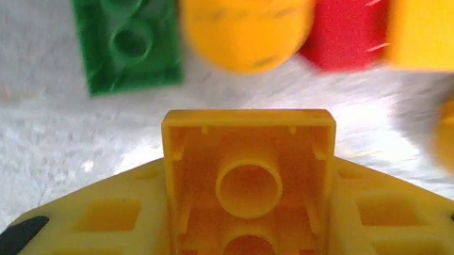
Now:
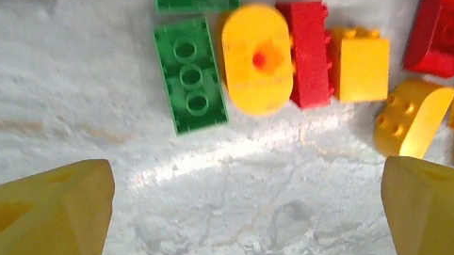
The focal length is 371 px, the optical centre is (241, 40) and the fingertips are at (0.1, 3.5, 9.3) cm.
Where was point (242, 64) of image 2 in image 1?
out of view
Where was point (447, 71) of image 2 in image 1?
out of view
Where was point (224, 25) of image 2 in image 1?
out of view
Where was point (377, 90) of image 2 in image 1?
out of view
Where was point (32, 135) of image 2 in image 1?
out of view
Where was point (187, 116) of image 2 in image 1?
[110, 62]
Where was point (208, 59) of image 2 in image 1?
out of view
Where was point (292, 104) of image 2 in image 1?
[300, 63]
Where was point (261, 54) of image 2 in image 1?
out of view
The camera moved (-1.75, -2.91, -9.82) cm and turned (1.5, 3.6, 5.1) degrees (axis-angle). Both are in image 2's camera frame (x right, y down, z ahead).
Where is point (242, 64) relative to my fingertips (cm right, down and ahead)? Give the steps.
Same point in image 1: out of view, so can't triangulate
Depth: about 20.6 cm
Right of the camera = (x - centre x) * depth / focal length = (242 - 241) * 20.6 / 371 = 0.1 cm
Down from the camera = (y - centre y) * depth / focal length = (64 - 40) * 20.6 / 371 = 1.3 cm
From the fingertips = (right, down, depth) - fingertips = (0.1, 1.3, 20.6) - (0.1, 3.5, 9.3) = (0.0, -2.2, 11.3) cm
Between the fingers? no
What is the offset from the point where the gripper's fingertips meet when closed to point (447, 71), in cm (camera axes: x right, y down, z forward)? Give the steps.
Same point in image 1: out of view, so can't triangulate
Depth: about 24.5 cm
Right of the camera: about 13.8 cm
Down from the camera: about 2.1 cm
From the fingertips = (right, down, depth) - fingertips = (13.8, 2.1, 24.5) - (0.1, 3.5, 9.3) = (13.7, -1.4, 15.2) cm
Between the fingers? no
